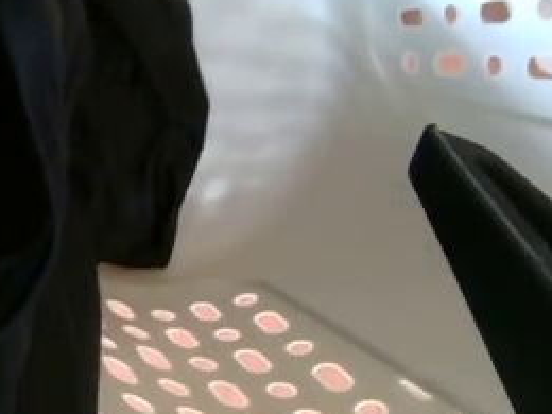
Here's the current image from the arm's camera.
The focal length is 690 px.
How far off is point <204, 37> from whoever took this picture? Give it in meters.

Maybe 0.514 m.

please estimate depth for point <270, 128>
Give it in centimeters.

I'd estimate 54.7 cm.

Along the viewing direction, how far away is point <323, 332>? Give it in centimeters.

It's about 44.3 cm away.

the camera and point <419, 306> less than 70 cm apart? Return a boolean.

true

